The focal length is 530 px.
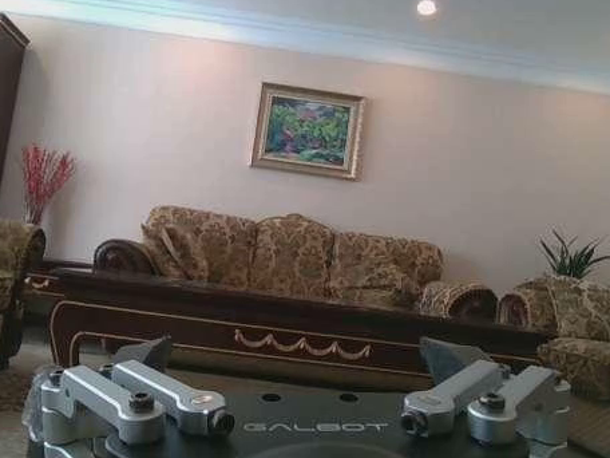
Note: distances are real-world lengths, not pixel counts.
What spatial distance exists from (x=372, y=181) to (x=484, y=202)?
2.863 ft

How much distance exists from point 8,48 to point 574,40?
4.057 meters

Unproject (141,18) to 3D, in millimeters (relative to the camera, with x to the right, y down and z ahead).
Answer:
(-1246, -1604, 3892)

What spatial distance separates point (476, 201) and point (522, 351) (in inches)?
93.57

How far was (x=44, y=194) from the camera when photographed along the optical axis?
3581 millimetres

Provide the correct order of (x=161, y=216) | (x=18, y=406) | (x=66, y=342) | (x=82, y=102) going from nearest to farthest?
(x=66, y=342)
(x=18, y=406)
(x=161, y=216)
(x=82, y=102)

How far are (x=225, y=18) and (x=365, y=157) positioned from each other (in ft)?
4.939

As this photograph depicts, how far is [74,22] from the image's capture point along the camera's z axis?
12.620ft

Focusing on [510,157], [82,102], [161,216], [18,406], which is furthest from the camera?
[510,157]

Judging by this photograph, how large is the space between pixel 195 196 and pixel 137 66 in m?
1.087

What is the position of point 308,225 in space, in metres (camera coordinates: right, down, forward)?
(0.018, -0.024, 3.671)

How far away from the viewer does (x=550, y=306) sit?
8.848ft

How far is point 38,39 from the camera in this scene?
3.804 metres

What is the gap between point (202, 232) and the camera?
3.497m

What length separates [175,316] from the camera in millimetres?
1712

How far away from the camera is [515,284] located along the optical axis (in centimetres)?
395.6

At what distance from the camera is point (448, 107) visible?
4.097 meters

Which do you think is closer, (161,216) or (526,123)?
(161,216)

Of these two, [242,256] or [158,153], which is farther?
[158,153]

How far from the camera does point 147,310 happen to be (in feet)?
5.591

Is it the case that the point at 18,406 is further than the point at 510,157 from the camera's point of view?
No

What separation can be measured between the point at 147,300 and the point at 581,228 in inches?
140.76

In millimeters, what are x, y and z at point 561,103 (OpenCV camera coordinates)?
(1995, -979, 4200)
